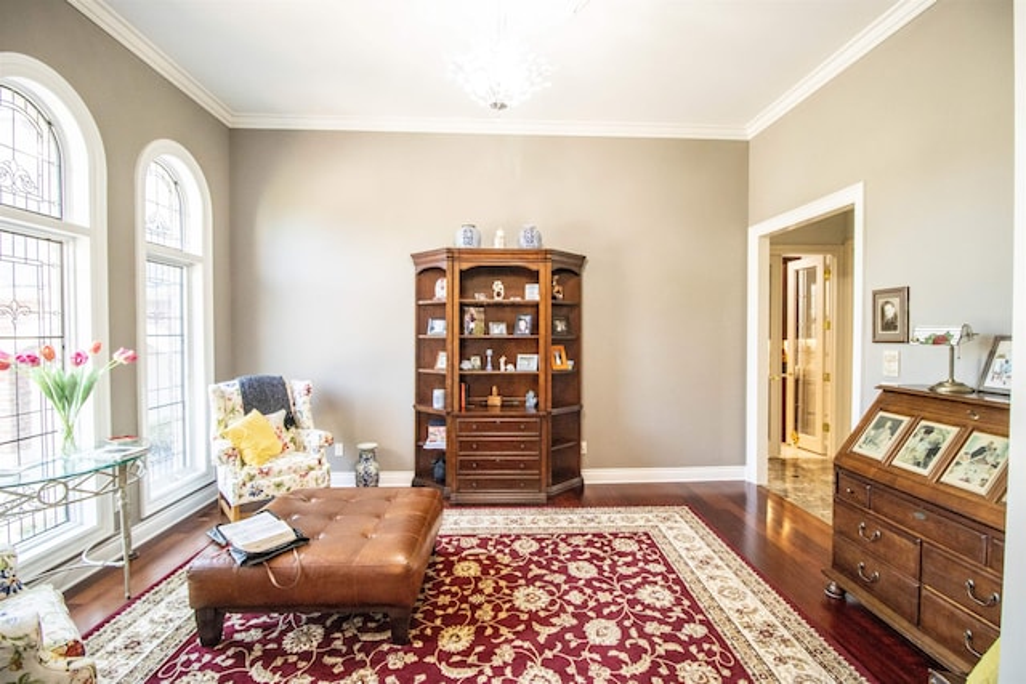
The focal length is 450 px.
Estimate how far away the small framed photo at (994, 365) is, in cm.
204.3
